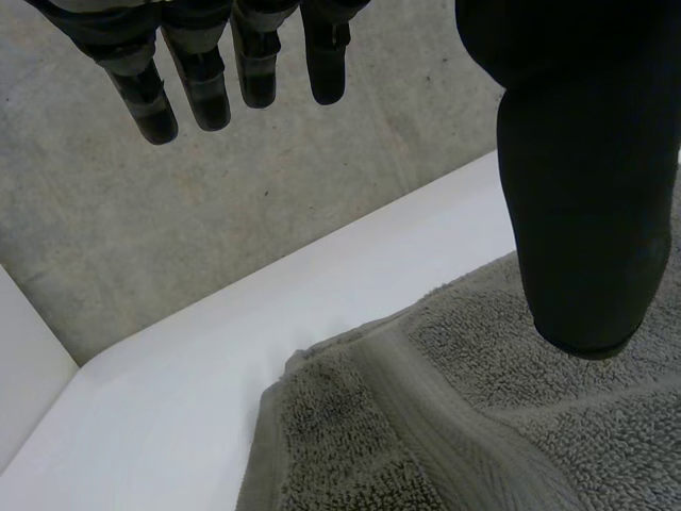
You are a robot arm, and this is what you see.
The estimated depth of the spot at pixel column 47, row 481 from the camera is 33.7 cm.
The distance from the camera to the spot at pixel column 445, row 102 is 67.1 cm.
The Euclidean distance from the spot at pixel column 128, row 217 to the spot at pixel column 82, row 330 measures 18.0 cm.
